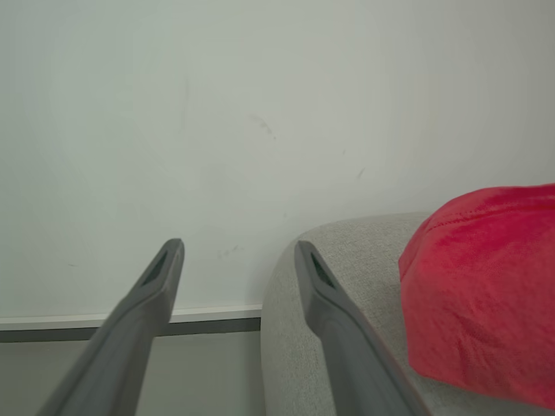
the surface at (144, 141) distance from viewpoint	39.6 centimeters
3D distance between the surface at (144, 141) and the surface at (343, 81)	28.9 centimeters
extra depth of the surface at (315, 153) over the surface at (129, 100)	7.7 centimeters
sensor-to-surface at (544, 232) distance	14.6 centimeters
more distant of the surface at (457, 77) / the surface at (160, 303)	the surface at (457, 77)
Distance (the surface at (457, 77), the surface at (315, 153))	21.6 centimeters
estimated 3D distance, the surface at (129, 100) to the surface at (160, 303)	37.7 centimeters
